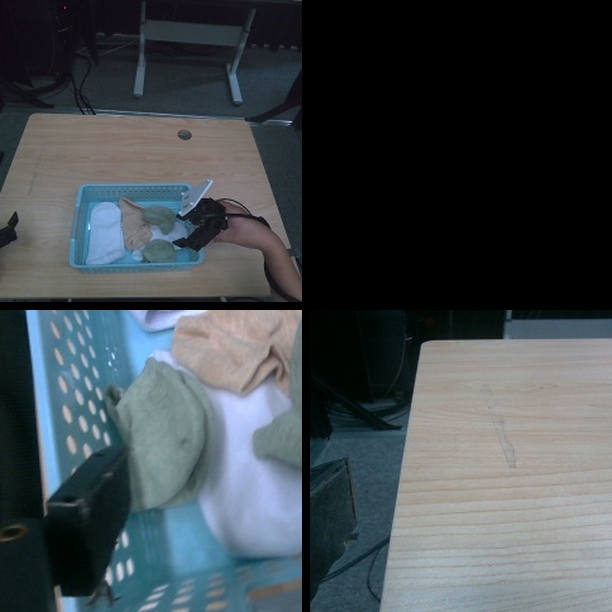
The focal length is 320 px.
Input: Quick one: depth of the spot at (86,456)? In inches, please. Answer in a sentence.
Output: The depth at the spot at (86,456) is 6.3 in.
Input: What's the z-distance of the white sock located at (250,489) from the camera? In inches, please. Answer in a sentence.
Output: The white sock located at (250,489) is at a depth of 6.6 in.
Input: Along the viewing direction, how far away is the spot at (155,451)? In inches, please. Answer in a sentence.
Output: The spot at (155,451) appears at a camera distance of 6.8 in.
